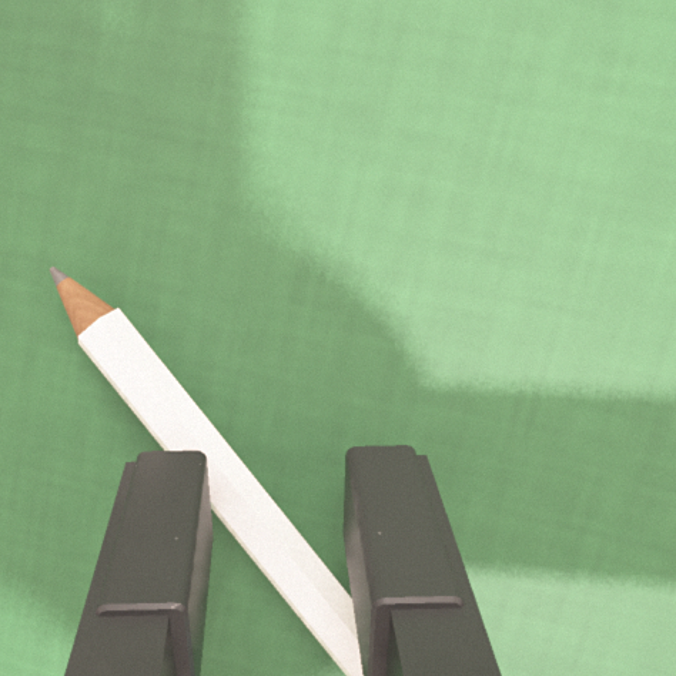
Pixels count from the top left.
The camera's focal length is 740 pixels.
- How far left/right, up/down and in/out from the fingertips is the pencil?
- left by 0.9 centimetres, up by 0.0 centimetres, forward by 0.6 centimetres
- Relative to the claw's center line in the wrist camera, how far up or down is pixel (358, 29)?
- up by 6.8 centimetres
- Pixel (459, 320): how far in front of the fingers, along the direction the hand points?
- 1.7 centimetres
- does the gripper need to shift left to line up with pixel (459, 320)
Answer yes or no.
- no
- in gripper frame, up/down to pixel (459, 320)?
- up by 2.4 centimetres
